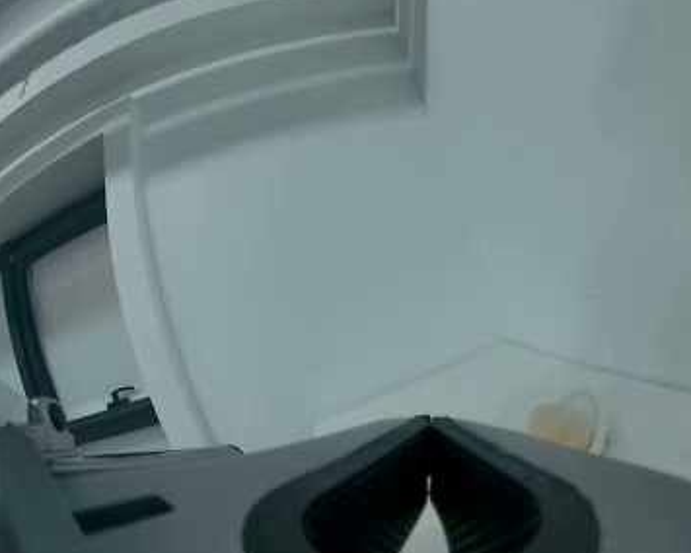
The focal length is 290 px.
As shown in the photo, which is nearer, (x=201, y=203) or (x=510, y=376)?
(x=510, y=376)

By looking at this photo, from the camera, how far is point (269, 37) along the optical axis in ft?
2.96

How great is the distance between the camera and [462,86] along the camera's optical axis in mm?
625

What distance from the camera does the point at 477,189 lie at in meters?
0.70

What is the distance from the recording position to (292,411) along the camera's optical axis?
0.79 meters

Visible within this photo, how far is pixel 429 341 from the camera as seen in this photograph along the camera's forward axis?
0.81 meters

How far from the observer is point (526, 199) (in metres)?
0.52

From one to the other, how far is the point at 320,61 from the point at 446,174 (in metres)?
0.59

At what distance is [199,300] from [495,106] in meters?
0.89

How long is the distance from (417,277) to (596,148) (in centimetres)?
58.1

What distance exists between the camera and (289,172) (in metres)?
0.85

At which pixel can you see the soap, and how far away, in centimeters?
[569,423], 27.2 centimeters

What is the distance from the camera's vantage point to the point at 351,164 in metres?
0.86

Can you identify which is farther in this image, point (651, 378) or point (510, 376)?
point (510, 376)

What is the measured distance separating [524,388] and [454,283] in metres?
0.41

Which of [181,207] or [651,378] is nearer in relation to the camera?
[651,378]

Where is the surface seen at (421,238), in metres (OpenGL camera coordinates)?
(0.220, 0.113, -0.842)

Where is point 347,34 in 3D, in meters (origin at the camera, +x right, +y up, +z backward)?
(-0.044, 0.878, -0.910)
